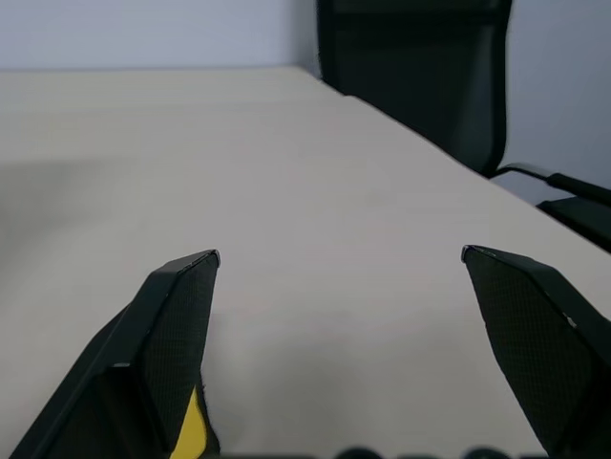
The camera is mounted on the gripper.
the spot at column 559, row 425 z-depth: 68 mm.
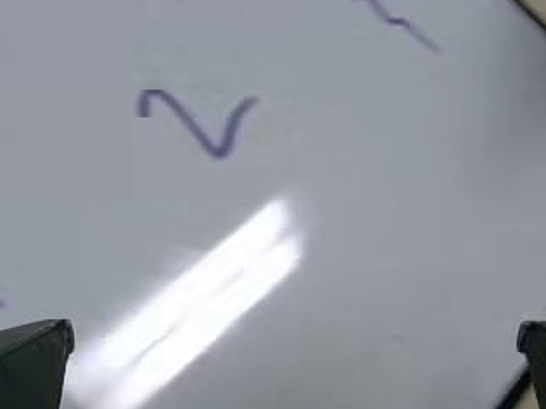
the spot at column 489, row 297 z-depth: 185 mm.
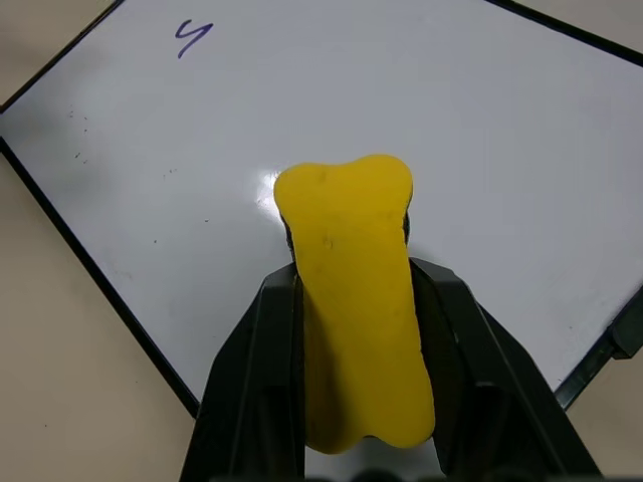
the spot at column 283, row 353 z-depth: 66 mm.
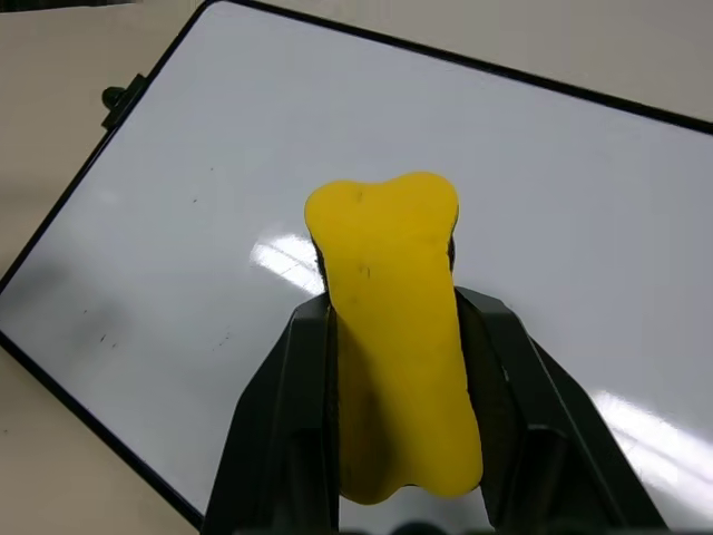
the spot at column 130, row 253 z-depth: 180 mm.
